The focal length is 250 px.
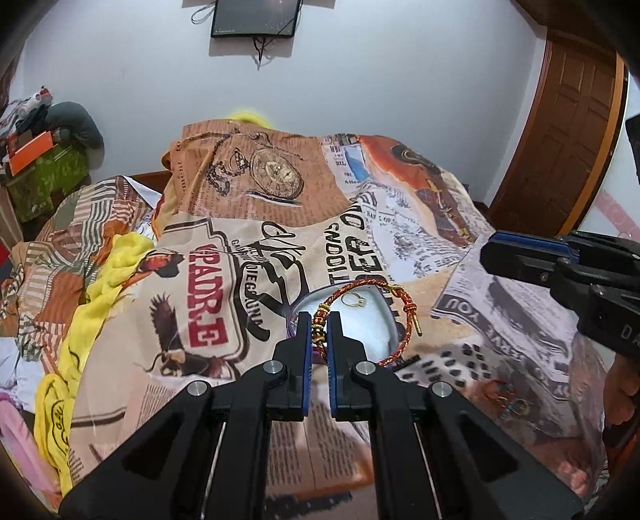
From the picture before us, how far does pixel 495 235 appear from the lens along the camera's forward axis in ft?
0.368

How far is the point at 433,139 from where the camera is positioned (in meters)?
1.398

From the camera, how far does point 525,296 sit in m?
0.276

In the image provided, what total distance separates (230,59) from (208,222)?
1.043 m

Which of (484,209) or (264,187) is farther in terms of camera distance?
(484,209)

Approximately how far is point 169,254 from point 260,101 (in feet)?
3.740

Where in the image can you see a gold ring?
(354,299)

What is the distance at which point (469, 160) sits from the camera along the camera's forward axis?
156.0cm

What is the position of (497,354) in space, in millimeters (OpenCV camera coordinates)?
(174, 95, 183)

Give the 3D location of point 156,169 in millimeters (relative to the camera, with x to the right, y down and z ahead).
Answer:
(-954, -515, 1123)

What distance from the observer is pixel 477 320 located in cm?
21.0

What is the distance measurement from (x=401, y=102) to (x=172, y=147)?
4.303ft

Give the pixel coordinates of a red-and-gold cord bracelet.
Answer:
(394, 316)

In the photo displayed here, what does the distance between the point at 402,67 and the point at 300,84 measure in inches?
23.55

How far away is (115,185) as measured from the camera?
1.913 feet

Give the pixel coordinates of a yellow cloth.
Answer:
[92, 296]

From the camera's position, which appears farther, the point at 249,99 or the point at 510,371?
the point at 249,99

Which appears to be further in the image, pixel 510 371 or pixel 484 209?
pixel 484 209

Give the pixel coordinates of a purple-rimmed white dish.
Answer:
(360,324)

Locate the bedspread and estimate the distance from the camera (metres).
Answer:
(480, 360), 0.176 metres

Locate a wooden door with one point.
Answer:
(568, 132)

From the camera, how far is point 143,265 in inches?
8.91

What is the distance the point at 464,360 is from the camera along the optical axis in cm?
17.6
